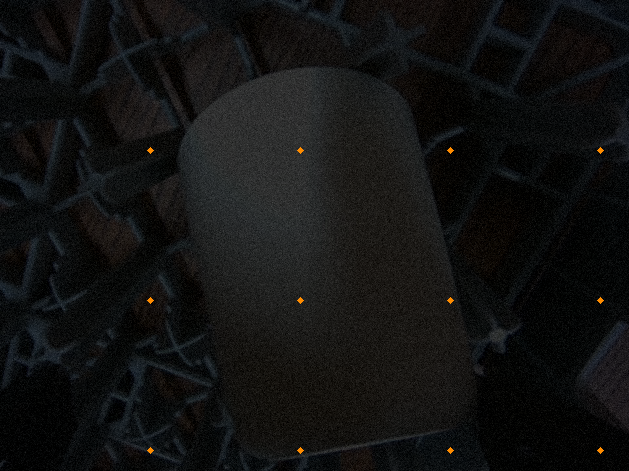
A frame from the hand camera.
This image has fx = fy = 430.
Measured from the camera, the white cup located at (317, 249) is 4 in away.
